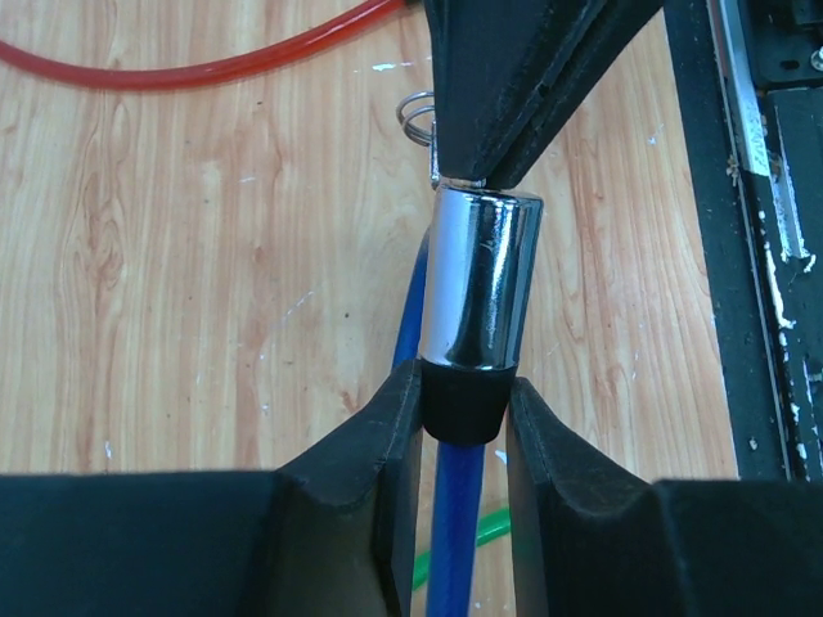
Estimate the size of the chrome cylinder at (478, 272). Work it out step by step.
True size ≈ 3.9 cm
Endpoints: (466, 369), (489, 192)
Size in pixels = √((489 - 466)² + (369 - 192)²) = 178 px
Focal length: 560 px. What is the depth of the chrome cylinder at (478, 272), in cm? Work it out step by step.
Depth = focal length × true size / size in pixels = 560 × 3.9 / 178 = 12.3 cm
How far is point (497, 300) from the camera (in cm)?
12.0
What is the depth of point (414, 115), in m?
0.345
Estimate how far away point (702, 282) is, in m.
0.306
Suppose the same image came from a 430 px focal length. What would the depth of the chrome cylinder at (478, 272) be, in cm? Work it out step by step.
Depth = focal length × true size / size in pixels = 430 × 3.9 / 178 = 9.4 cm
